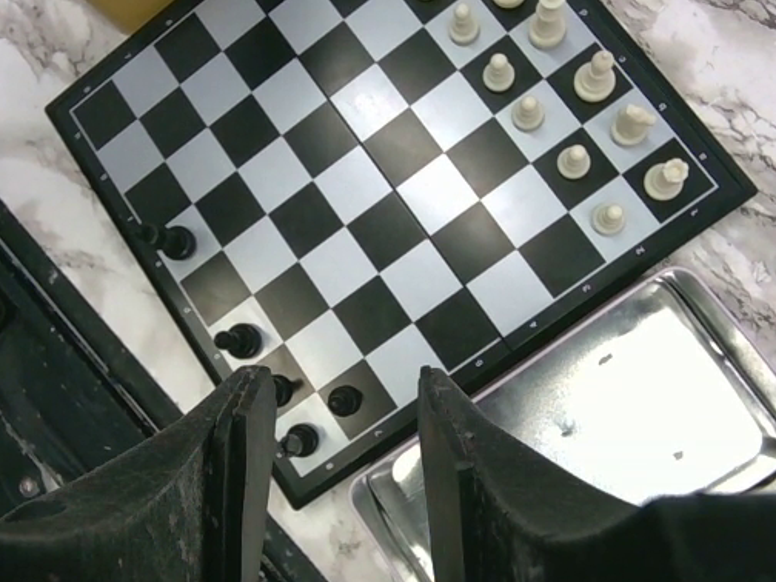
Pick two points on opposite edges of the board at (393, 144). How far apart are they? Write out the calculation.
Physical size ≈ 28.0 cm
Edge pixels: (163, 298), (602, 6)
Size in pixels = √((602 − 163)² + (298 − 6)²) = 527 px
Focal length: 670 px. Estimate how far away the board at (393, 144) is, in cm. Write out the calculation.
Depth = focal length × physical size / size in pixels = 670 × 28.0 / 527 = 35.6 cm
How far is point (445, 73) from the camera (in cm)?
35.2
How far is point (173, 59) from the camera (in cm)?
38.4
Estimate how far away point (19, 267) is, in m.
0.421
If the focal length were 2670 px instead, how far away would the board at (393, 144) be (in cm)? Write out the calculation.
Depth = focal length × physical size / size in pixels = 2670 × 28.0 / 527 = 141.9 cm
